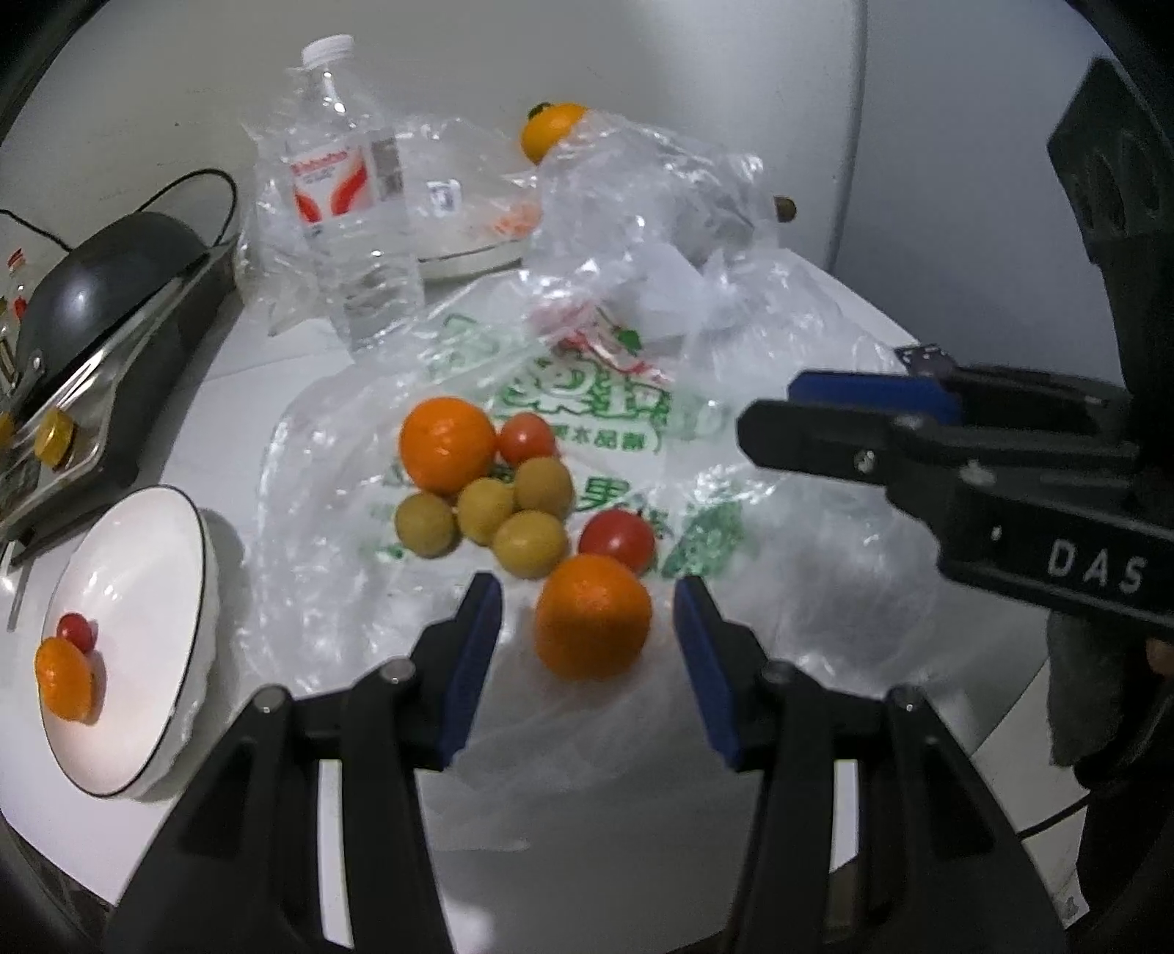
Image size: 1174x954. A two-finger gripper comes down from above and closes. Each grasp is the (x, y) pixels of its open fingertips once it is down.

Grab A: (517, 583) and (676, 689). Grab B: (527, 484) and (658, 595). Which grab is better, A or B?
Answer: A

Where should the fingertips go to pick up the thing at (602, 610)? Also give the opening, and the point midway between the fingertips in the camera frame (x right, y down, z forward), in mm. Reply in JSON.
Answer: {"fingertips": [[506, 640], [679, 630]], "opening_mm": 59, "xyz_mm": [3, 55, 145]}

